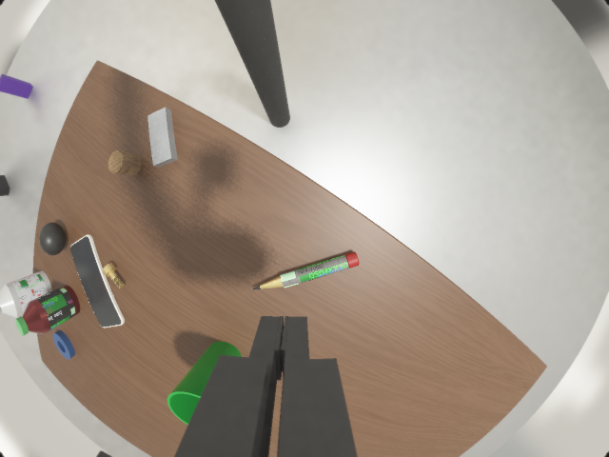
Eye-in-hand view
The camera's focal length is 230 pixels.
- How long would a straight line from the cylinder near column 124, row 163 to the ball near column 52, row 238 be? (Unit: mm)
= 214
- Determine whether the cylinder near column 124, row 163 is positioned at a distance of less than 100 mm from the camera. Answer yes or no.
= no
- Estimate depth: the bottle near column 59, row 307. (Unit: mm)
= 227
- How far are the bottle near column 59, row 307 and the cup near column 197, row 381 from each other? (Unit: mm)
= 315
- How far off is the phone near column 95, row 283 from whoever took this picture? (Unit: mm)
= 264
- The block near column 162, row 137 — depth? (Unit: mm)
= 231
- Could you figure out which of the bolt near column 113, row 274 and the cup near column 197, row 381 is farther away?
= bolt
- Figure out whether the point at column 394, row 168 or the point at column 99, row 215 is nearer the camera.
= point at column 99, row 215
